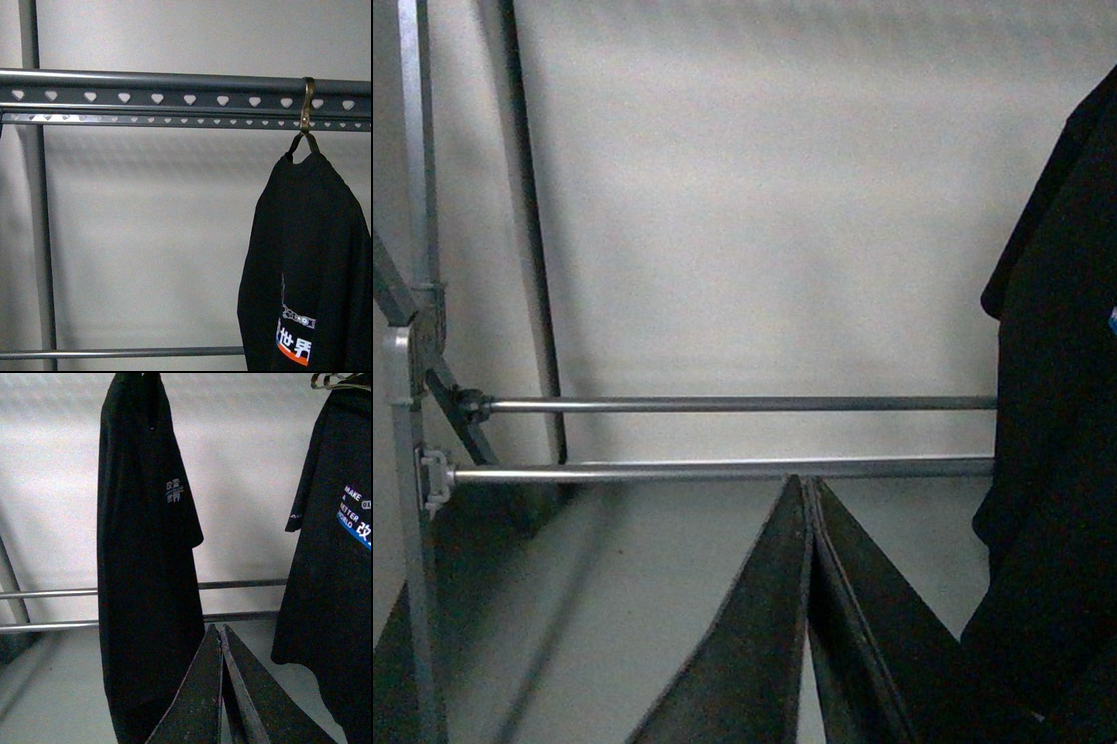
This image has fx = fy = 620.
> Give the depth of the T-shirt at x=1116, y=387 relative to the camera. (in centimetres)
Looks like 62.4 centimetres.
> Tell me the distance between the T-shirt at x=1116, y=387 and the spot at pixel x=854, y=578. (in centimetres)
Around 65.7 centimetres.
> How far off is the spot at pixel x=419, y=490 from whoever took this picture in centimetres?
I'd say 84.9 centimetres.
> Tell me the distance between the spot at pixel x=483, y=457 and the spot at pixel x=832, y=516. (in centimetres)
Roughly 118.8 centimetres.
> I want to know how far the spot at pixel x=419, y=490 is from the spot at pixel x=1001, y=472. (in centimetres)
Around 80.1 centimetres, point to point.
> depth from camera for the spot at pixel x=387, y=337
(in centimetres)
Close to 79.4 centimetres.
